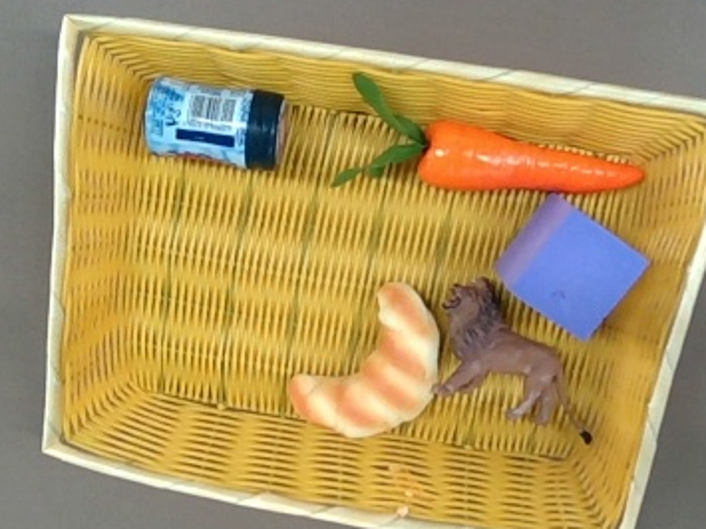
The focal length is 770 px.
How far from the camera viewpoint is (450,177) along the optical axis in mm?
472

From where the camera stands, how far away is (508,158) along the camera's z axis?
0.469 m

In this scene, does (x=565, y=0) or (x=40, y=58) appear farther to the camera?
(x=40, y=58)

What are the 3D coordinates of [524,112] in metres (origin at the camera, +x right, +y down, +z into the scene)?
(0.101, -0.090, 0.456)

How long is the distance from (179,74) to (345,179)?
0.120 metres

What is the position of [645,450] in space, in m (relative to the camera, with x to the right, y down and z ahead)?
(0.181, 0.116, 0.467)

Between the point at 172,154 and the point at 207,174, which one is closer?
the point at 172,154

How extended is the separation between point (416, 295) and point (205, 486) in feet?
0.610

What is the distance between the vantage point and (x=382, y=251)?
0.517 m

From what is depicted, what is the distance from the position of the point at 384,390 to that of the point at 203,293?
0.143 meters

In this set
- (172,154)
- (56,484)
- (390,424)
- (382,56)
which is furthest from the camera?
(56,484)

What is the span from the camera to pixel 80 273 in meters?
0.493

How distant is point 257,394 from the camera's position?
0.549m

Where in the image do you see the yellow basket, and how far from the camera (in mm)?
(116, 372), 544 mm

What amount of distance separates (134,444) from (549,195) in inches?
12.71

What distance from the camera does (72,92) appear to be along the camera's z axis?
450mm

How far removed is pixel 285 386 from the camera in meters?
0.546

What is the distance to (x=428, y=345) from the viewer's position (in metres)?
0.498
